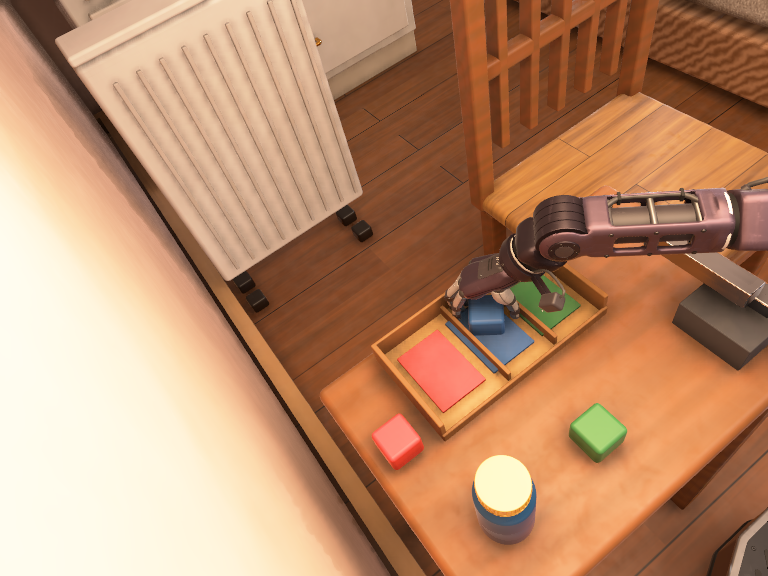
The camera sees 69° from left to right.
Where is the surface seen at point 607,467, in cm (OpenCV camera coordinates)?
(27.3, 21.9, 68.2)

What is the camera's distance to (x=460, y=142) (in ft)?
7.372

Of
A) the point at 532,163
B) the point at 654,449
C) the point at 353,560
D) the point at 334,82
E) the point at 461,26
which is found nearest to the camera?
the point at 654,449

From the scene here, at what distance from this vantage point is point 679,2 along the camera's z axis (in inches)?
81.41

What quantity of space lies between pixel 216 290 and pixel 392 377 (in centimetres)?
127.3

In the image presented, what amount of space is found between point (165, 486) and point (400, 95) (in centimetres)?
241.4

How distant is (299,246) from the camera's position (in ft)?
6.849

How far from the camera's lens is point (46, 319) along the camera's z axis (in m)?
0.308

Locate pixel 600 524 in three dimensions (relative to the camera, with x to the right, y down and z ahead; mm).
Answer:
(251, 274, 647)

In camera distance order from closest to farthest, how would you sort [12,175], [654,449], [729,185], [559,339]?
1. [12,175]
2. [654,449]
3. [559,339]
4. [729,185]

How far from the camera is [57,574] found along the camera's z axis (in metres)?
0.173

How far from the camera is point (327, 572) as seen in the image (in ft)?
1.975

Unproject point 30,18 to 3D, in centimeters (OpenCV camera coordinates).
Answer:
(-153.0, -116.6, 241.3)

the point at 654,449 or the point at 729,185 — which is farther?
the point at 729,185

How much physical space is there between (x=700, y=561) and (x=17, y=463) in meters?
1.475

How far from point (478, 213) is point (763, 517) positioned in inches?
48.60

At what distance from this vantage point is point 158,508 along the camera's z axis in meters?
0.282

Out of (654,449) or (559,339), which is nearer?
(654,449)

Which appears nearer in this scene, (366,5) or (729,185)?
(729,185)

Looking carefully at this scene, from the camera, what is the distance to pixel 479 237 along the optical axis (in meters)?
1.941

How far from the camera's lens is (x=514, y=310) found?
79.1 centimetres

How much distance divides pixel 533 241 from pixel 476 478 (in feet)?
0.927

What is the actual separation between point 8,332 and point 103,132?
270.0cm
